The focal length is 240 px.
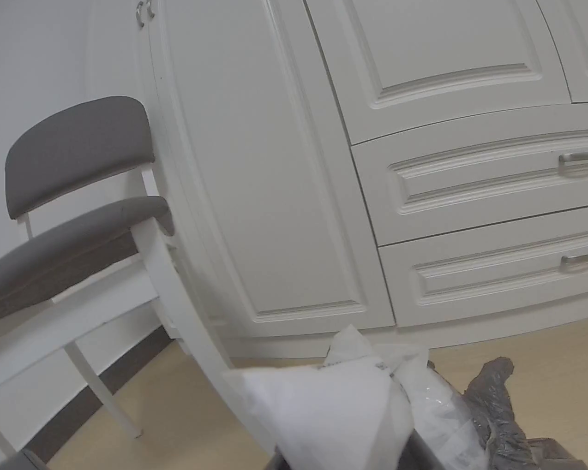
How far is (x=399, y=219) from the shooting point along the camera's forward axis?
0.384 metres

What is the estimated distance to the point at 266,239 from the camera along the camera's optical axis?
20.10 inches

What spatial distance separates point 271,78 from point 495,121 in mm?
391

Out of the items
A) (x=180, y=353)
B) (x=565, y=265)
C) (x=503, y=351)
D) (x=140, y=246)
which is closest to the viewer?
(x=140, y=246)

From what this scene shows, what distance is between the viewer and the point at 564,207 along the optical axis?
24.4 centimetres

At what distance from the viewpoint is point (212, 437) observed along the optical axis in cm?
41.2

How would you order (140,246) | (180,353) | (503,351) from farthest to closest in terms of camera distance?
1. (180,353)
2. (503,351)
3. (140,246)

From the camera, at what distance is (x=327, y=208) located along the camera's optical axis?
0.435 metres

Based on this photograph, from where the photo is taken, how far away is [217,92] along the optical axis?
1.534 ft

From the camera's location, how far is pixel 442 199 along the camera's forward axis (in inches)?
13.54

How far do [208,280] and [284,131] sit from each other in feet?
1.361

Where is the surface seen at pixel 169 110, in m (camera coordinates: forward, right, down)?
(0.531, -0.307, -0.297)

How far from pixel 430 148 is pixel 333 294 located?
0.333 m

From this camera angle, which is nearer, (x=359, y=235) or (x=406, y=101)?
(x=406, y=101)

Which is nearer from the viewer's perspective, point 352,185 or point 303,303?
point 352,185

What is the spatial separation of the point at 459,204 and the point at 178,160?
0.601m

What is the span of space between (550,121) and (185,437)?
0.957 meters

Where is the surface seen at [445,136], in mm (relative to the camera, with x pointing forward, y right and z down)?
(317, 228, -163)

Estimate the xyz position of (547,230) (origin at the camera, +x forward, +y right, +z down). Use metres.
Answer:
(0.268, 0.427, -0.023)

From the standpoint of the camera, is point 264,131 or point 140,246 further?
point 264,131

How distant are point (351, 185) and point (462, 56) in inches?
11.33

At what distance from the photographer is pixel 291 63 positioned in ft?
1.282

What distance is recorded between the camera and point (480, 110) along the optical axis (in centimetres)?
28.2
